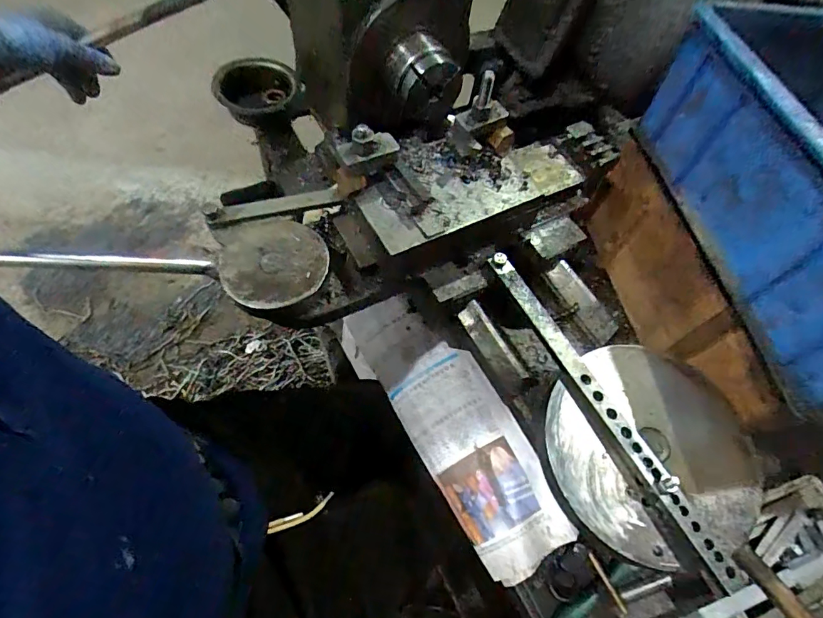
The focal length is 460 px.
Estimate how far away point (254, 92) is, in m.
0.72
